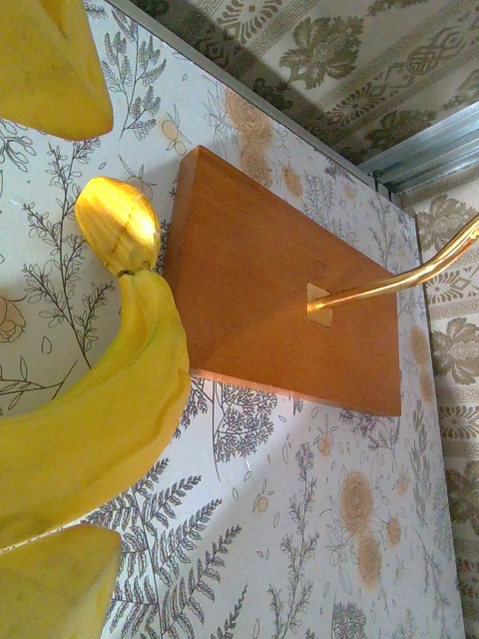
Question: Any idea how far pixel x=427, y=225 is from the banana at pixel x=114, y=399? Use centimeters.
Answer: 43.3

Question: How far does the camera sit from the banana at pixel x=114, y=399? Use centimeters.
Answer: 10.9

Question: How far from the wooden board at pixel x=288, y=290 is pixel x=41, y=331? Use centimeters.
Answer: 13.7

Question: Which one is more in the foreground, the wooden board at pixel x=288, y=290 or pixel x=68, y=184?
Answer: pixel x=68, y=184

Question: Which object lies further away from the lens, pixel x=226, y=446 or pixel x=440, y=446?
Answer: pixel x=440, y=446

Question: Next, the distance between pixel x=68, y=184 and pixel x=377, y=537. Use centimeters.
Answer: 30.0

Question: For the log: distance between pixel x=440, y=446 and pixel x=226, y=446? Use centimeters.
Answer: 27.0

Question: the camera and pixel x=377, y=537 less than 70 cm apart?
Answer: Yes.

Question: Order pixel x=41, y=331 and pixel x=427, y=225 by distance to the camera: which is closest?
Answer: pixel x=41, y=331

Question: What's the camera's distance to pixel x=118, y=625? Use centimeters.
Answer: 15.4

